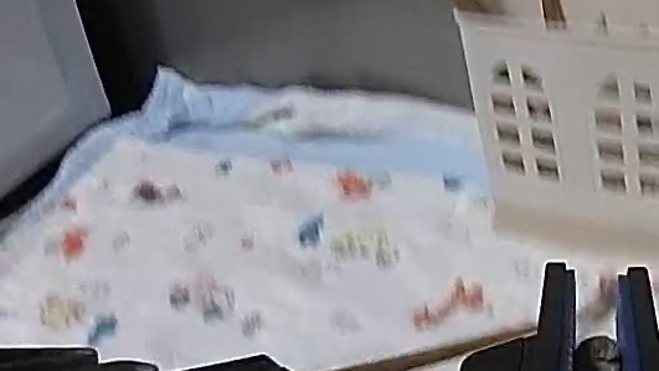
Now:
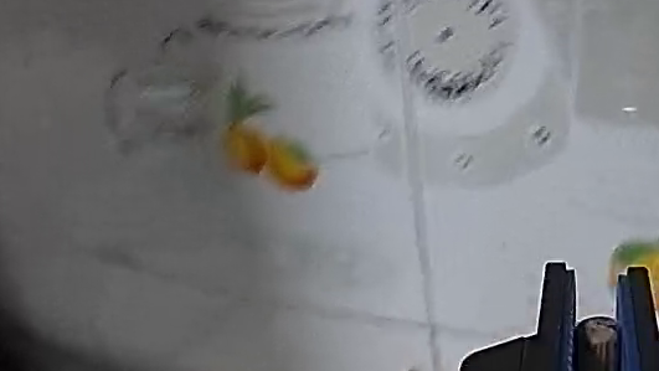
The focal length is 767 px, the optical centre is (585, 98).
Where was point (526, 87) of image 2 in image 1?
out of view
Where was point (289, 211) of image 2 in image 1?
out of view
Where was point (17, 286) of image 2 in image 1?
out of view
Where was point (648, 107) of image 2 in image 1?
out of view
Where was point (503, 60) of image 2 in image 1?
out of view
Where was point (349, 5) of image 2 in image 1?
out of view
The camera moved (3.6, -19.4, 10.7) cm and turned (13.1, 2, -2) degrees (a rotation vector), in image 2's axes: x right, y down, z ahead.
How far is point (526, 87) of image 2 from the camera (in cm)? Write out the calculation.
Match in image 1: out of view, so can't triangulate
Depth ≈ 35.1 cm
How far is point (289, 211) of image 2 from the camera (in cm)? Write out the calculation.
Match in image 1: out of view, so can't triangulate
Depth ≈ 40.8 cm
